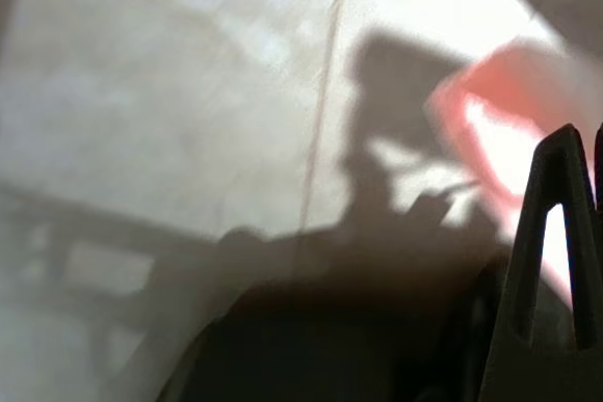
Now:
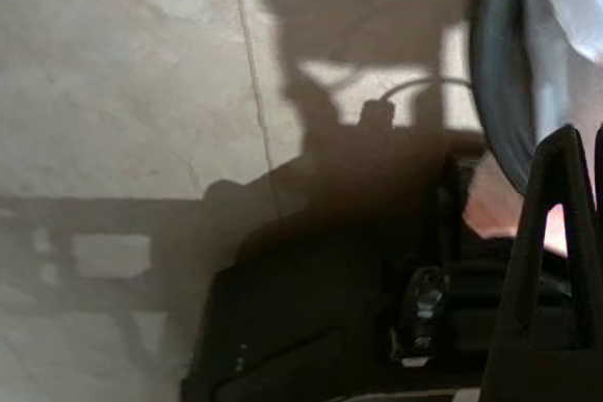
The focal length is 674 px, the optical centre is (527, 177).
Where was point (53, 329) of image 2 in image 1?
[22, 322]
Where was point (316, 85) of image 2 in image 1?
[378, 164]
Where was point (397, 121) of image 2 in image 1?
[448, 219]
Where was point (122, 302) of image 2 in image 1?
[102, 315]
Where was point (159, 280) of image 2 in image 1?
[148, 304]
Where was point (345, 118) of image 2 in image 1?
[396, 203]
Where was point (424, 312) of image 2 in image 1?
out of view
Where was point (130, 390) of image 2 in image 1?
[81, 398]
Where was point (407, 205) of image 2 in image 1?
[431, 298]
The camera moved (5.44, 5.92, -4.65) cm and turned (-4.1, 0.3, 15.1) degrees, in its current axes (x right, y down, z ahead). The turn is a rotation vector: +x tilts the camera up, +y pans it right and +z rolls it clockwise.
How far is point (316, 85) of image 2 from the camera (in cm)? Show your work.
Same point in image 1: (378, 164)
Lens distortion: small
Corrected for the turn = (378, 164) rotated by (4.1, -0.3, -15.1) degrees = (369, 156)
Shift in y = 156 - 85 = 71 px
Pixels from centre = 156 - 177 = -21 px
Depth = (focal length * move down - pixels from centre * move ahead) / shift = (674 * 5.92 - (-21) * (-4.65)) / 71 = (3990.08 - 97.65) / 71 = 3892.43 / 71 = 54.8 cm
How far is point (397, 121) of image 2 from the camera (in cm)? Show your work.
Same point in image 1: (448, 219)
Lens distortion: small
Corrected for the turn = (448, 219) rotated by (4.1, -0.3, -15.1) degrees = (452, 191)
Shift in y = 191 - 121 = 70 px
Pixels from centre = 191 - 177 = 14 px
Depth = (focal length * move down - pixels from centre * move ahead) / shift = (674 * 5.92 - 14 * (-4.65)) / 70 = (3990.08 - (-65.1)) / 70 = 4055.18 / 70 = 57.9 cm
